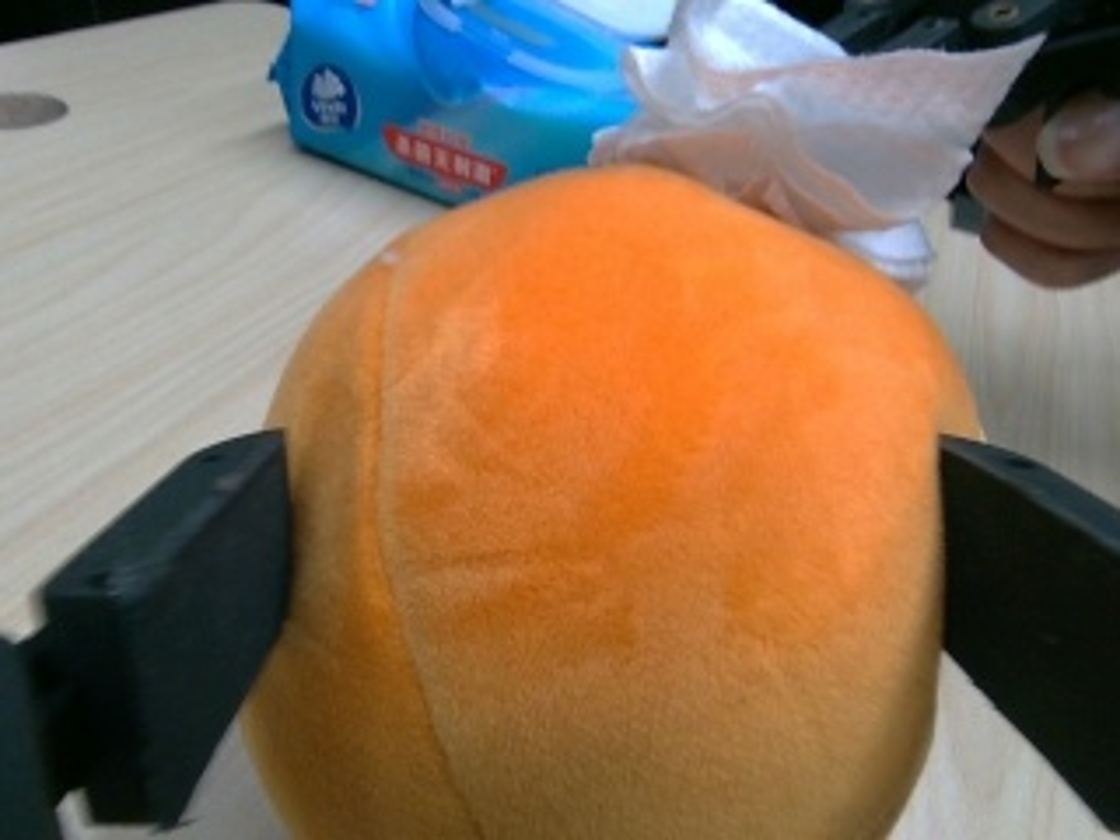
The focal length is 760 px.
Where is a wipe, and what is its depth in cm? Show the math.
Pixel: (827, 134)
Opposite edges: (670, 45), (967, 160)
Span in pixels = √((967 − 670)² + (160 − 45)²) = 318 px
True span ≈ 4.9 cm
Depth = focal length × true span / span in pixels = 760 × 4.9 / 318 = 11.7 cm
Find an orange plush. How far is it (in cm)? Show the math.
Pixel: (617, 404)
Opposite edges: (295, 504), (936, 504)
Span in pixels = 936 − 295 = 641 px
True span ≈ 7.4 cm
Depth = focal length × true span / span in pixels = 760 × 7.4 / 641 = 8.8 cm
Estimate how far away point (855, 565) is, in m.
0.079
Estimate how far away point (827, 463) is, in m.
0.082
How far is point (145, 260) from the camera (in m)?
0.277
